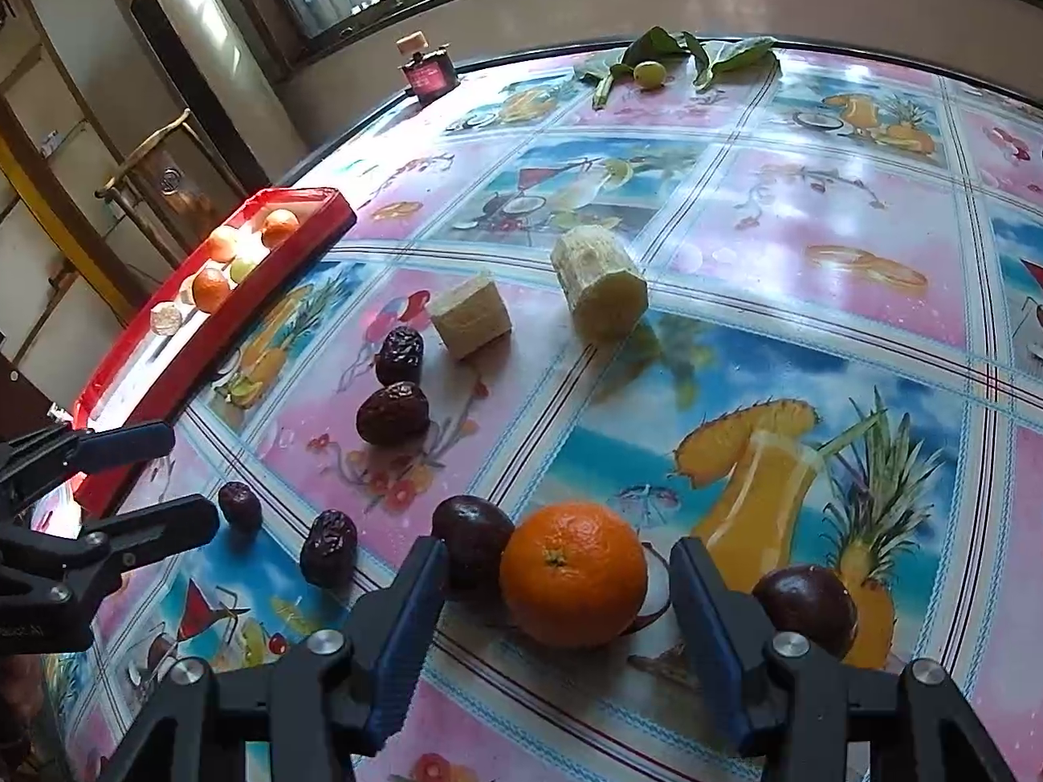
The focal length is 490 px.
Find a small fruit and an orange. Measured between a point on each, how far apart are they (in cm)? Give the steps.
Small fruit: pixel (278, 228), depth ≈ 31.8 cm
Orange: pixel (572, 568), depth ≈ 10.5 cm
Offset across the image ≈ 28.6 cm
Depth offset = 31.8 - 10.5 = 21.3 cm
Straight-line distance = √(offset across the image² + depth offset²) = √(28.6² + 21.3²) = 35.7 cm
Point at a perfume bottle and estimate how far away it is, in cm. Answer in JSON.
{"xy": [429, 71], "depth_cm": 46.1}
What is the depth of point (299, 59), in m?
1.41
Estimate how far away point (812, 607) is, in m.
0.09
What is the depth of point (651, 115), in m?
0.29
